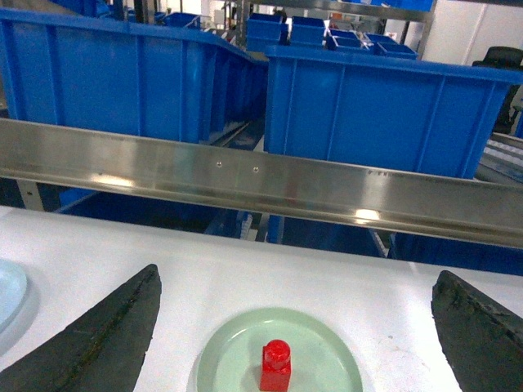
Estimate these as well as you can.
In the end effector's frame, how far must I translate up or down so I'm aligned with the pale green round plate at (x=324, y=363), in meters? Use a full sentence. The up/down offset of the pale green round plate at (x=324, y=363) from the tool axis, in the tool frame, is 0.292 m down.
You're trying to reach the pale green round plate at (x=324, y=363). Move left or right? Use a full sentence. With the gripper as reference, the pale green round plate at (x=324, y=363) sits to the right.
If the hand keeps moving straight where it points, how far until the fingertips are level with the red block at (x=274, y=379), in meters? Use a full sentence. The red block at (x=274, y=379) lies ahead of the gripper tips, along the gripper axis, by 0.125 m.
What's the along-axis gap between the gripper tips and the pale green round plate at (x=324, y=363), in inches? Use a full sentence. To be level with the pale green round plate at (x=324, y=363), the gripper must still advance 6.5 in.
